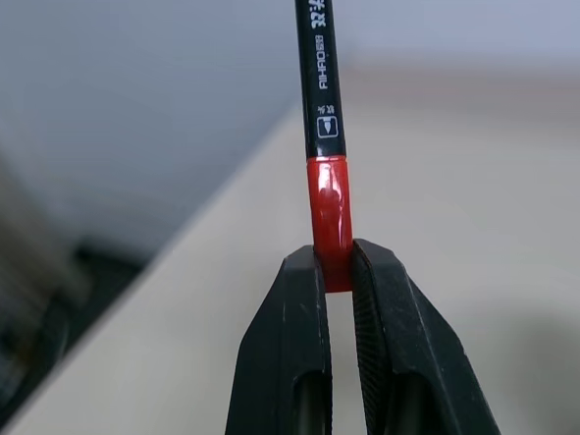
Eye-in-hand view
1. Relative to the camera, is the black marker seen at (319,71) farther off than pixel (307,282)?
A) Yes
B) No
A)
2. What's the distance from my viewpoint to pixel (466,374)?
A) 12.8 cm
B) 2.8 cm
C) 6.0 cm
C)
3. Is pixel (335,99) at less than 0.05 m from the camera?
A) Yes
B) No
B)
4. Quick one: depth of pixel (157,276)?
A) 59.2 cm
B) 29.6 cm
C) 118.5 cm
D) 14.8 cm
B)
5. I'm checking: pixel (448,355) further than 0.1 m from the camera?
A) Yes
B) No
B)
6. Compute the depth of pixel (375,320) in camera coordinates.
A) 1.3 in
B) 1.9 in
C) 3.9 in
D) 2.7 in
D)
